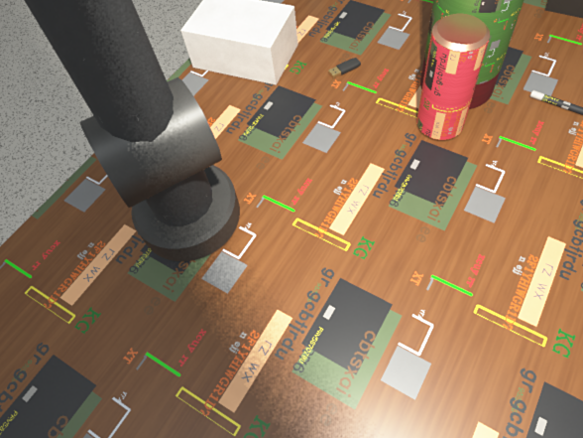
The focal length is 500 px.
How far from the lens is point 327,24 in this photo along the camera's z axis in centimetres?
68.1

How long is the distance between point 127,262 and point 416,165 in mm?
323

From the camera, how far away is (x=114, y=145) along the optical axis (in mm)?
385

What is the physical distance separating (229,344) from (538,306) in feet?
0.930

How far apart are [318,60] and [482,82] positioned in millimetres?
211

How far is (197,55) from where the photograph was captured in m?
0.634

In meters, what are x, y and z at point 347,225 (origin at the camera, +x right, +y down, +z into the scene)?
(0.058, 0.007, 0.513)

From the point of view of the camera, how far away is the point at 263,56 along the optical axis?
23.33 inches

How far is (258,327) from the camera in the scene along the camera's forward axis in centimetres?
46.7

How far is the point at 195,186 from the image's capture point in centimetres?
45.7

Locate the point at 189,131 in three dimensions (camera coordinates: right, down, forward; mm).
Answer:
(-81, -70, 399)

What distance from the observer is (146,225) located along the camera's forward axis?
0.494 metres

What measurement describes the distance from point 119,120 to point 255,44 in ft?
0.866

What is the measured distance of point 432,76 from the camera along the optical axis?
490mm

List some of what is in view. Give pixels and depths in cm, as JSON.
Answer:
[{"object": "box", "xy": [241, 37], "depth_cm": 58.9}, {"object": "can", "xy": [451, 74], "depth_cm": 47.3}]
